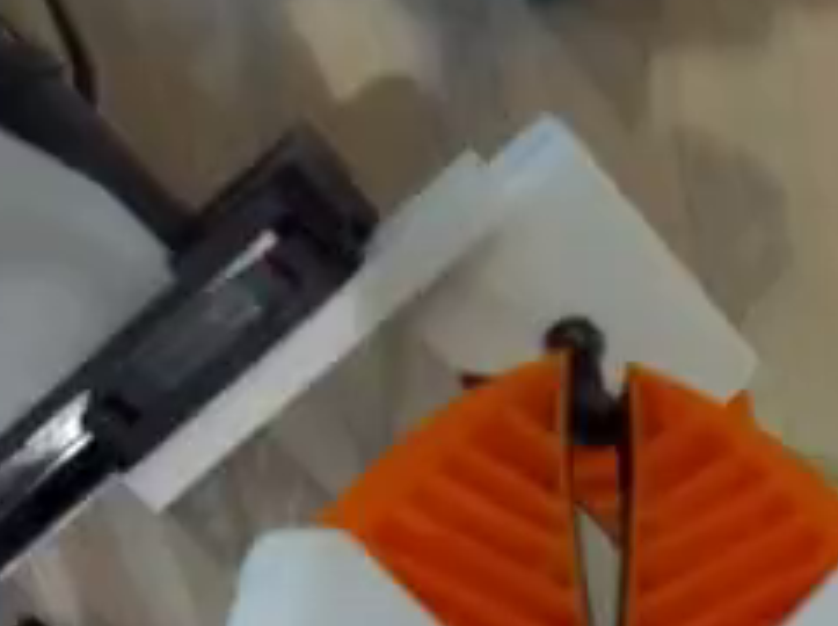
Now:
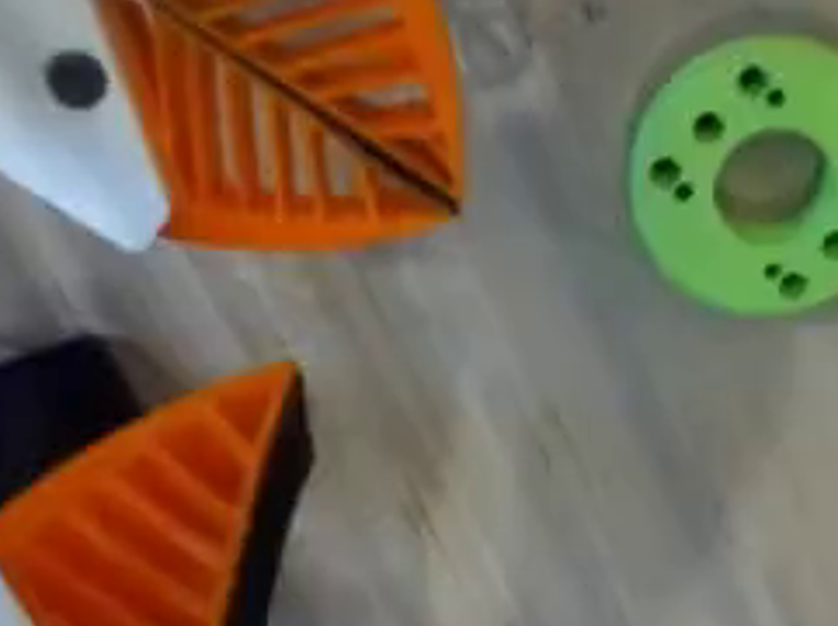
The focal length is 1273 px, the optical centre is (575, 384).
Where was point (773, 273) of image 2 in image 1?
out of view
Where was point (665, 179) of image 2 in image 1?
hidden
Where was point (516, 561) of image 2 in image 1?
out of view
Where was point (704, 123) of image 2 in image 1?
hidden
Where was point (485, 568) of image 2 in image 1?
out of view
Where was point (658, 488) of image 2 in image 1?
out of view
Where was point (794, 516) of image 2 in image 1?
out of view
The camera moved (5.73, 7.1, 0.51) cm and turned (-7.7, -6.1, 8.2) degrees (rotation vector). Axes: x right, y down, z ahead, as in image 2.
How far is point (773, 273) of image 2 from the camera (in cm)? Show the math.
In image 1: out of view, so can't triangulate
Depth: about 41.9 cm
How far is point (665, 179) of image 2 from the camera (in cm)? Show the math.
In image 1: hidden, so can't triangulate
Depth: about 40.7 cm
